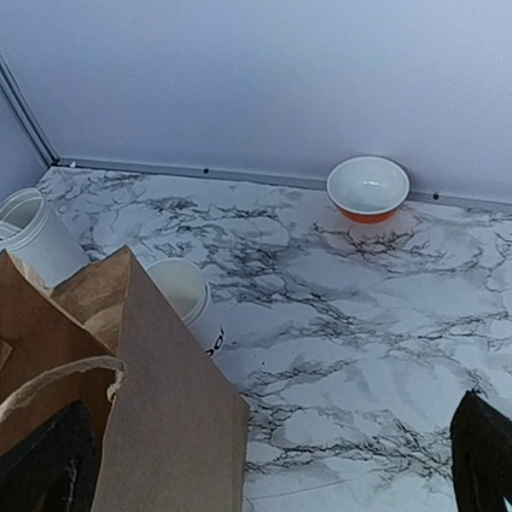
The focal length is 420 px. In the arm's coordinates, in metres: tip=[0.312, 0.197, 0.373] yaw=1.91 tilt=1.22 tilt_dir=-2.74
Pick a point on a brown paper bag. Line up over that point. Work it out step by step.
Brown paper bag: pixel (173, 430)
Spot straight below the gripper: (332, 508)
Error right in the image ~ -0.085 m
Error up in the image ~ 0.038 m
Image right, in the arm's axes = (cos(yaw), sin(yaw)) = (cos(1.91), sin(1.91)) = (-0.333, 0.943)
Image up, in the arm's axes = (-sin(yaw), cos(yaw)) = (-0.943, -0.333)
Move = error right * image right + error up * image up = -0.085 * (-0.333, 0.943) + 0.038 * (-0.943, -0.333) = (-0.008, -0.093) m
Goal = tip + move = (0.312, 0.197) + (-0.008, -0.093) = (0.304, 0.104) m
Length of the move = sqrt((-0.008)**2 + (-0.093)**2) = 0.093 m
Lined up already (within 0.02 m)? 0.093 >= 0.02, so no
